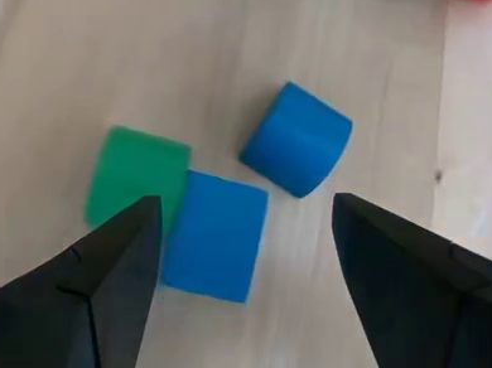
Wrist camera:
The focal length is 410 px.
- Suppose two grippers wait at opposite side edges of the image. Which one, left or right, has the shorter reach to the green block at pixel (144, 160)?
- Left
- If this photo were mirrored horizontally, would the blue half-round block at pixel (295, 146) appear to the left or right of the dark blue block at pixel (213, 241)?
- Left
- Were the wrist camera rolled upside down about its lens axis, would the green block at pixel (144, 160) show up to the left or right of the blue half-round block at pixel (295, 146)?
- Right
